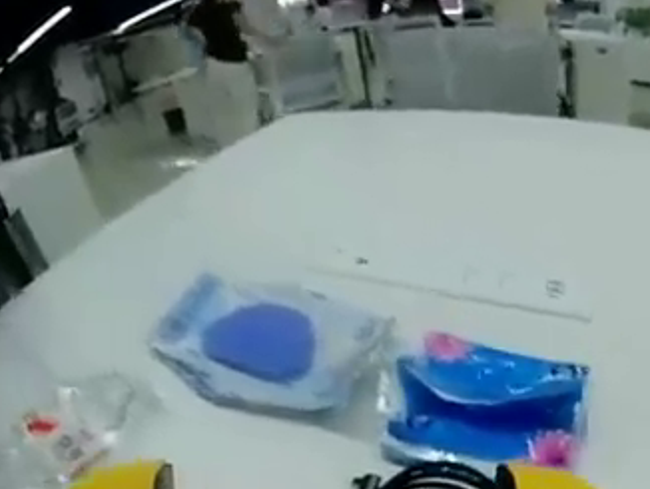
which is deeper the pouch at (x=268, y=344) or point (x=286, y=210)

point (x=286, y=210)

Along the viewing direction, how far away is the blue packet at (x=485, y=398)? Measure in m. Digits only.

0.242

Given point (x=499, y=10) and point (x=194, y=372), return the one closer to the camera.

point (x=194, y=372)

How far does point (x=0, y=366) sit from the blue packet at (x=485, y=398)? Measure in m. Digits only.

0.543

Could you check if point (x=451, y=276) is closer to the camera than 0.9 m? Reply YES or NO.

YES

